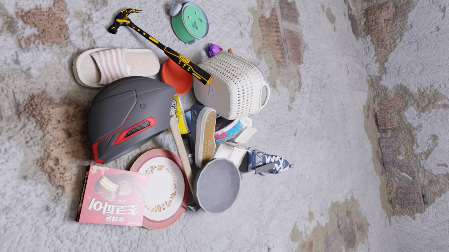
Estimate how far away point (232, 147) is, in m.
1.06
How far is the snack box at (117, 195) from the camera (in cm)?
80.5
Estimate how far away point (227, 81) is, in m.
0.98
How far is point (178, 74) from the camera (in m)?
1.00
